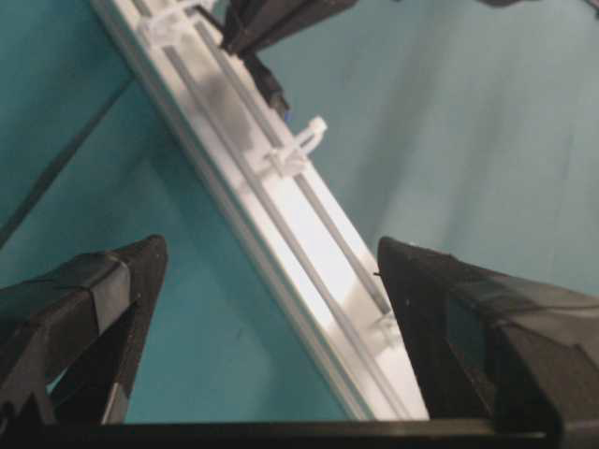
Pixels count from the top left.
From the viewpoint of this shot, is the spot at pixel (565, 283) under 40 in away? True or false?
true

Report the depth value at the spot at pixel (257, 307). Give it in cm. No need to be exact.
36 cm

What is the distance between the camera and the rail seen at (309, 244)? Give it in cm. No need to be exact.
36 cm

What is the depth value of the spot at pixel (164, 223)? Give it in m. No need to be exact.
0.36 m

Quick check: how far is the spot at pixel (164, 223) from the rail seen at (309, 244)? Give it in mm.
88 mm

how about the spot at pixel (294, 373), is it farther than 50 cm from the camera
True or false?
false

